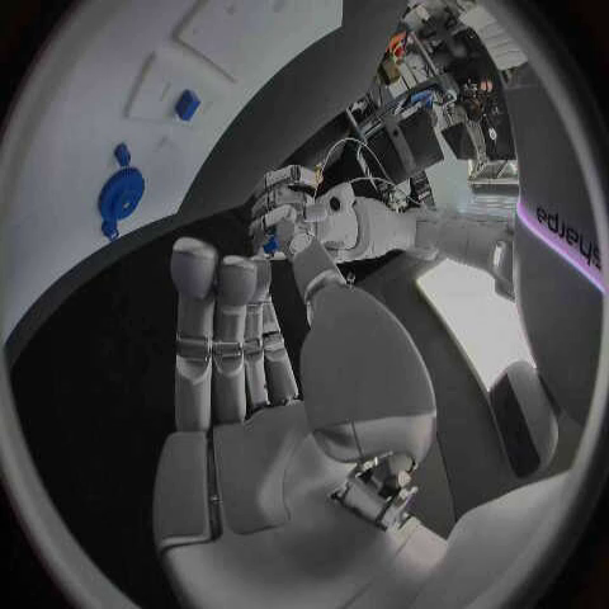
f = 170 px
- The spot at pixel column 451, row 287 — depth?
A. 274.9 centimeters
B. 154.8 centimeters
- B
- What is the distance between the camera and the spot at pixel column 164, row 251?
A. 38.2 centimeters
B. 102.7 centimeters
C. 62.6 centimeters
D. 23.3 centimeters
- C
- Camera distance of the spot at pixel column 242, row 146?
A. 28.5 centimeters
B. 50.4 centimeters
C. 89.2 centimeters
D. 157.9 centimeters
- A
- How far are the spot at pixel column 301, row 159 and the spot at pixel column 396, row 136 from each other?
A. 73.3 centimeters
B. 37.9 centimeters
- A
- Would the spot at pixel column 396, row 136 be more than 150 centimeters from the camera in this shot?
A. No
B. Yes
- A
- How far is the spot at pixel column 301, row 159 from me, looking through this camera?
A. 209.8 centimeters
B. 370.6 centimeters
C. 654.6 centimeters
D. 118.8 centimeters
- D
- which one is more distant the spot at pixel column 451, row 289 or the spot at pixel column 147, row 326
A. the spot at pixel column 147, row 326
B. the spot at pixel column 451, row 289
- B
